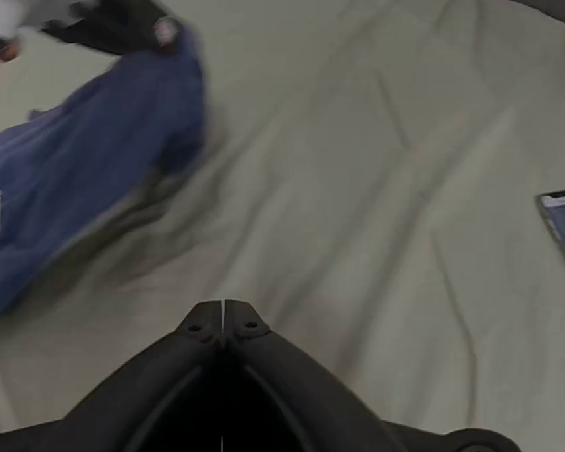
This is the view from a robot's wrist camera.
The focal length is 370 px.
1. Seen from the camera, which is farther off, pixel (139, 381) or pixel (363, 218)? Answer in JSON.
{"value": "pixel (363, 218)"}
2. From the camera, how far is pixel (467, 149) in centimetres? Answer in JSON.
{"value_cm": 40.7}
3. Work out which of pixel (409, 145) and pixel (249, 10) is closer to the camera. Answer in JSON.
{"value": "pixel (409, 145)"}
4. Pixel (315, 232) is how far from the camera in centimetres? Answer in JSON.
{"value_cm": 34.5}
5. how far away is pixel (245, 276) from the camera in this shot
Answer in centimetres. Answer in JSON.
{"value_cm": 31.6}
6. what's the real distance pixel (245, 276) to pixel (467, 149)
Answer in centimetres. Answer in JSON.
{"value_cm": 29.4}
